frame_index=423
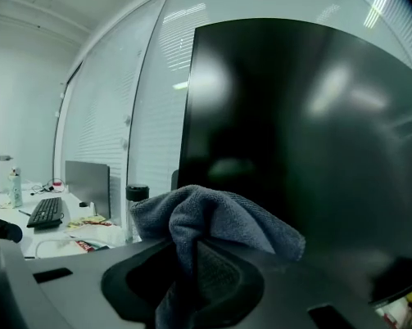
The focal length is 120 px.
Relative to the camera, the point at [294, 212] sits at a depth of 8.4 cm.
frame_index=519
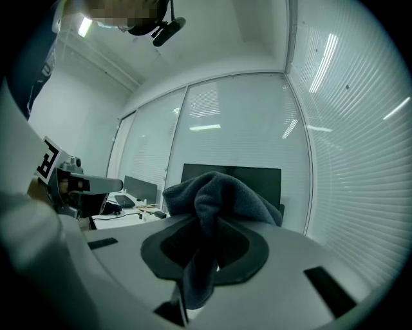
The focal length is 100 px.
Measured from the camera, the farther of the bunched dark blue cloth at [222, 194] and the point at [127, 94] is the point at [127, 94].
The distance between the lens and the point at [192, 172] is 64.6 cm.
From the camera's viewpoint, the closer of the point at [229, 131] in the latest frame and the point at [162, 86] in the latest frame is the point at [229, 131] in the latest frame.
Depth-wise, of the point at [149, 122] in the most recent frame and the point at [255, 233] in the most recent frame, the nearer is the point at [255, 233] in the most recent frame.
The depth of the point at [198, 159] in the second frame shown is 87.4 cm.
